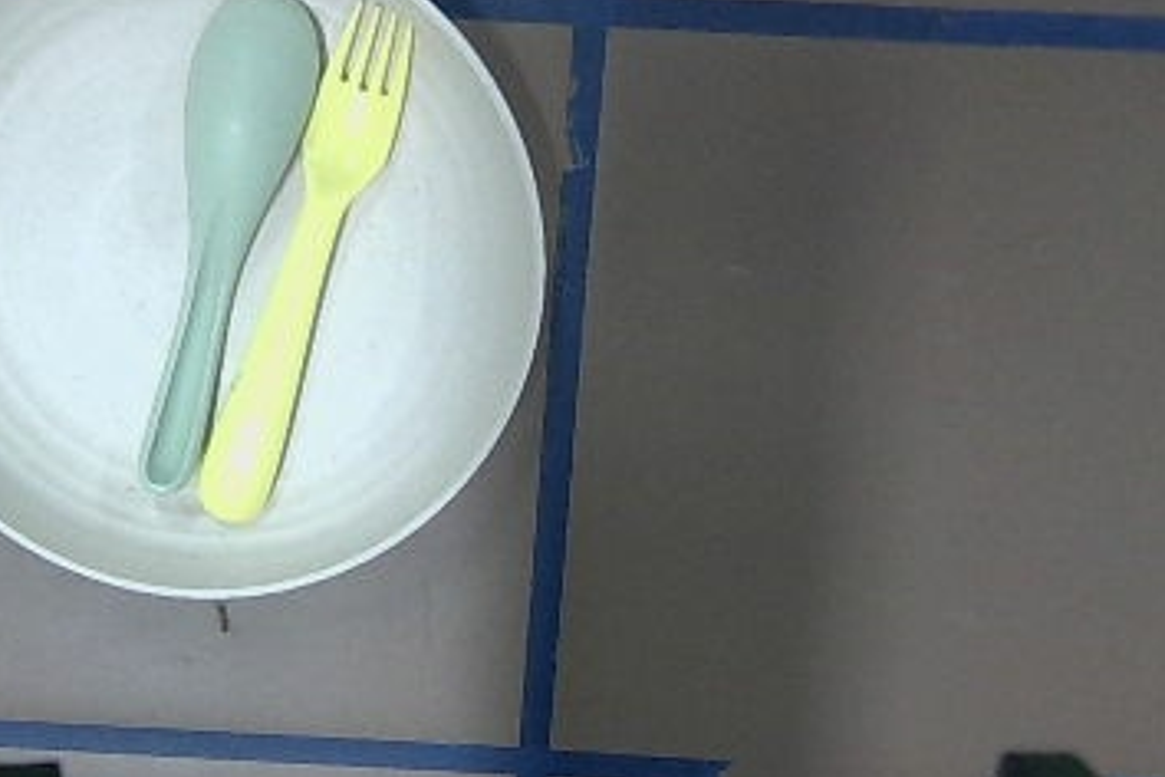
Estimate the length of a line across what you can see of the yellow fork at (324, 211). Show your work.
Physical size ≈ 15.5 cm
Edge pixels: (223, 517), (391, 11)
Size in pixels = √((391 - 223)² + (517 - 11)²) = 533 px
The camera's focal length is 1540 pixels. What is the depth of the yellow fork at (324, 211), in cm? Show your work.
Distance from the camera = focal length × physical size / size in pixels = 1540 × 15.5 / 533 = 44.8 cm
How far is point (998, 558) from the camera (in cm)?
47.1
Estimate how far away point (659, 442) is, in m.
0.466
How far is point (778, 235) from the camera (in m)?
0.449
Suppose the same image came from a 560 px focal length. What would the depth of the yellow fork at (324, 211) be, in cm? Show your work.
Distance from the camera = focal length × physical size / size in pixels = 560 × 15.5 / 533 = 16.3 cm
